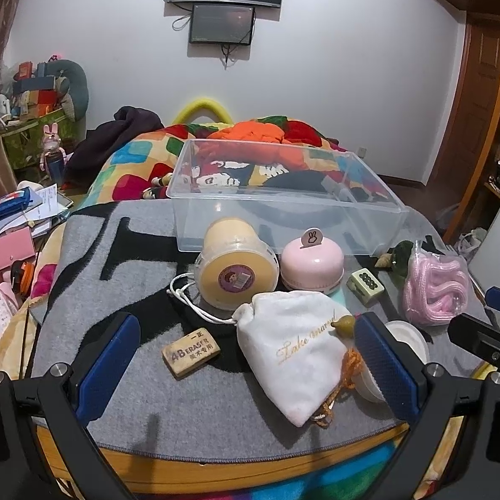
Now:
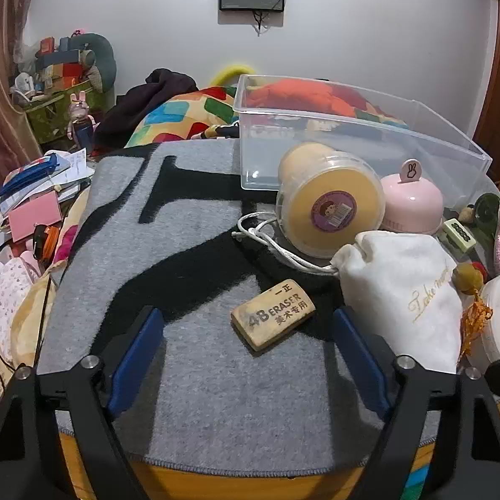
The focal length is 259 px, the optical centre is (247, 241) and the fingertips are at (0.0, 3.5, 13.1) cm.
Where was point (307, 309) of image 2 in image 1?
[213, 349]
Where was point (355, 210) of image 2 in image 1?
[253, 277]
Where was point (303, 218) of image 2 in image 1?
[213, 284]
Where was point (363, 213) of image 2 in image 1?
[261, 278]
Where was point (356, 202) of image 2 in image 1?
[253, 272]
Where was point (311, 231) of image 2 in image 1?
[220, 292]
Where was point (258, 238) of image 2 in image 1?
[181, 299]
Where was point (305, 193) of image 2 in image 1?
[211, 268]
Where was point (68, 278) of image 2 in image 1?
[50, 321]
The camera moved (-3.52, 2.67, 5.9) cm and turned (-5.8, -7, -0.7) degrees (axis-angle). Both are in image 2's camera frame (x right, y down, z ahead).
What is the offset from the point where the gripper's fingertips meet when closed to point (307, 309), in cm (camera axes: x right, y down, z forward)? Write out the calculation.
Match in image 1: (213, 349)
Lens distortion: too large to triangulate
Depth by eye ≈ 12.9 cm
Right of the camera ≈ 3.1 cm
Down from the camera ≈ 3.6 cm
From the fingertips = (right, down, depth) − fingertips = (3.1, 3.6, 12.9) − (0.0, 3.5, 13.1) = (3.1, 0.1, -0.2) cm
Between the fingers? maybe
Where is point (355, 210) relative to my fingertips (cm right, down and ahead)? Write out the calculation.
Match in image 1: (253, 277)
Lens distortion: too large to triangulate
Depth by eye ≈ 14.5 cm
Right of the camera ≈ 6.5 cm
Down from the camera ≈ -1.8 cm
From the fingertips = (right, down, depth) − fingertips = (6.5, -1.8, 14.5) − (0.0, 3.5, 13.1) = (6.5, -5.3, 1.4) cm
Between the fingers? no
